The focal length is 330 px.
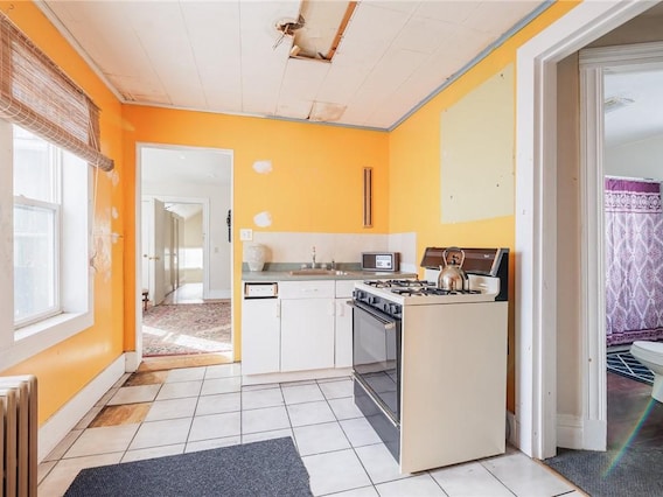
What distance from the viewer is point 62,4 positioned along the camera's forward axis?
1.79 m

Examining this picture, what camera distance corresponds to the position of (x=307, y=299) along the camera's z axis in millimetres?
2775

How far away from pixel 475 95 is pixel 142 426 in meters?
3.04

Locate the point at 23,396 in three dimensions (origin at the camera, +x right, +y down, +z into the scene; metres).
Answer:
(-1.13, 0.55, 1.28)

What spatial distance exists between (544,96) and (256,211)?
246 centimetres

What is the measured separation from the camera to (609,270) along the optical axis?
352 centimetres

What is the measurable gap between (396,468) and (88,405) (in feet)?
6.83

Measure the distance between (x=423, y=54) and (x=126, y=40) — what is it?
6.12ft

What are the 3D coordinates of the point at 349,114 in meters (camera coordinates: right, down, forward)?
(0.18, -1.29, 3.21)

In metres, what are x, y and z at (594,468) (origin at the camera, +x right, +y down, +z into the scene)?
(1.32, 1.10, 1.61)

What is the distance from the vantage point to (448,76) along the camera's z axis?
95.6 inches

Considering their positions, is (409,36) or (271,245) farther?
(271,245)

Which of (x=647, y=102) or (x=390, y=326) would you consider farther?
(x=647, y=102)

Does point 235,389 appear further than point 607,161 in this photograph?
No

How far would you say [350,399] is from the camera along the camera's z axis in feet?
8.10

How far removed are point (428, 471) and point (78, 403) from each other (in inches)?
85.7

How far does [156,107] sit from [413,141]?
7.77ft

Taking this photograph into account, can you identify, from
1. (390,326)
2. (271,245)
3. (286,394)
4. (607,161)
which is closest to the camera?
(390,326)

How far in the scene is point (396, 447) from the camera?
5.53ft

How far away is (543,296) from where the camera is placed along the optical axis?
1.69 m

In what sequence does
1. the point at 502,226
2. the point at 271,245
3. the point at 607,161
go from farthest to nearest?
the point at 607,161 → the point at 271,245 → the point at 502,226

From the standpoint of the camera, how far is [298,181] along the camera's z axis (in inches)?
133

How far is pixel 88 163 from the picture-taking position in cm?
235
